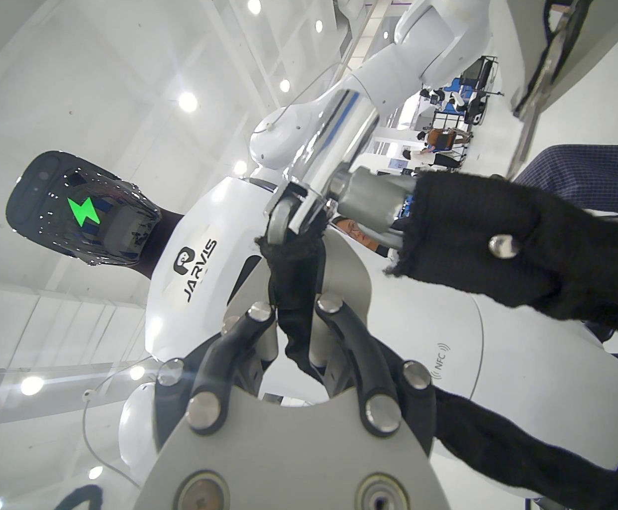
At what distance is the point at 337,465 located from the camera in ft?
0.170

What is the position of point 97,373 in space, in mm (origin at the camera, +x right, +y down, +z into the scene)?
(-3037, 1704, 3201)

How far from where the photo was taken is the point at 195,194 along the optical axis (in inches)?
152.27

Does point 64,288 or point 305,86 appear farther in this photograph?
point 305,86

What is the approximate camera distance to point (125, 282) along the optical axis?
310.6 cm

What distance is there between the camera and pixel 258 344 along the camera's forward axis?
8.2 centimetres

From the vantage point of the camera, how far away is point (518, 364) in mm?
245

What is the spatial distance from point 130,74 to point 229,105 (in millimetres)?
1480

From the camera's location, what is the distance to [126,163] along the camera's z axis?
9.638ft

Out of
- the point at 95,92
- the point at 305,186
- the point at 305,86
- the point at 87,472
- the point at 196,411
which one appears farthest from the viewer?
the point at 305,86

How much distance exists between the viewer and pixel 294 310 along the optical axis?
10.4cm

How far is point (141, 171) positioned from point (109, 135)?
0.536m

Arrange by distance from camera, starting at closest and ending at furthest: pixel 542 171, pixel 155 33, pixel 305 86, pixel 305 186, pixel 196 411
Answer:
pixel 196 411
pixel 305 186
pixel 542 171
pixel 155 33
pixel 305 86

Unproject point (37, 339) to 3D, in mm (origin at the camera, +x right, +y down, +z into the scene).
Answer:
(-3094, 969, 2422)

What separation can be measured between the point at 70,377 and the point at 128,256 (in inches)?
164.63

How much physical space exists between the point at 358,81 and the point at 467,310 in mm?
351

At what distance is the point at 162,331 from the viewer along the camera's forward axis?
0.269 m

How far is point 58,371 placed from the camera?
9.016ft

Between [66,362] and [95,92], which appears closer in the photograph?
[95,92]

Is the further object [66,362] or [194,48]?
[194,48]

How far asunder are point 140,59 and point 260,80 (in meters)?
1.999

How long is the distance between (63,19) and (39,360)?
12.354ft

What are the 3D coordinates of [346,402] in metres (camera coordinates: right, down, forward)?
(0.009, 0.038, 0.061)
